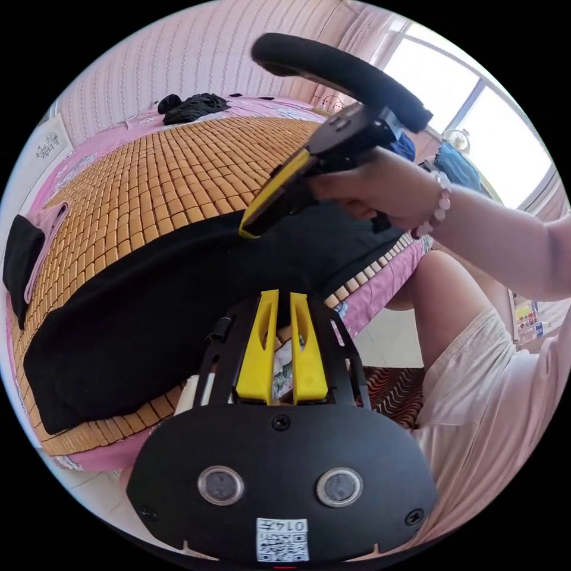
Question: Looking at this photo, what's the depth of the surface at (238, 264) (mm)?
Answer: 190 millimeters

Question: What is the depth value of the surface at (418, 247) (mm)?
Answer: 351 millimeters

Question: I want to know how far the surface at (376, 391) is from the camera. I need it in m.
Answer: 0.299 meters

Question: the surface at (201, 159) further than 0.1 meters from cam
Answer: yes

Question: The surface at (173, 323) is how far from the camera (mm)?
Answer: 144 millimeters

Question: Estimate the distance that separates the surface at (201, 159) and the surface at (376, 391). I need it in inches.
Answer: 25.4 inches

